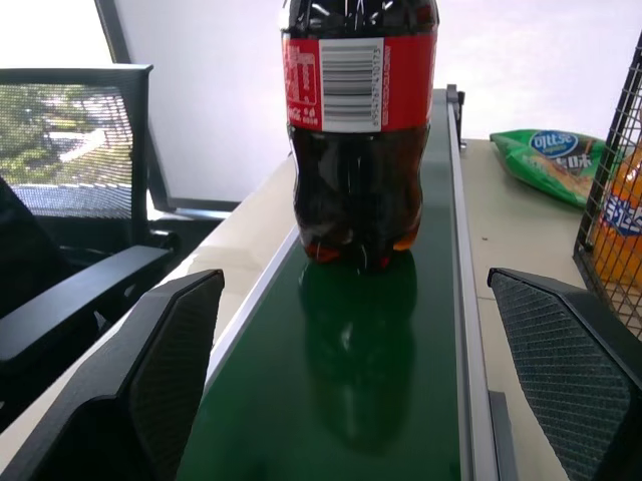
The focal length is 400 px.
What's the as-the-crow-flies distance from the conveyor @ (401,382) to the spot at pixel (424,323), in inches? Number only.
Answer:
1.2
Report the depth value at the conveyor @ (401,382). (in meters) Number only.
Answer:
0.127
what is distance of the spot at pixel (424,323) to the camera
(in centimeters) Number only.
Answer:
15.0
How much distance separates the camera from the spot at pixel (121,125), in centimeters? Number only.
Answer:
65.0
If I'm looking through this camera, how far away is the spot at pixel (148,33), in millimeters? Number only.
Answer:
853
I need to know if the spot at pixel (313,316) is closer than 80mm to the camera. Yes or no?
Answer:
no
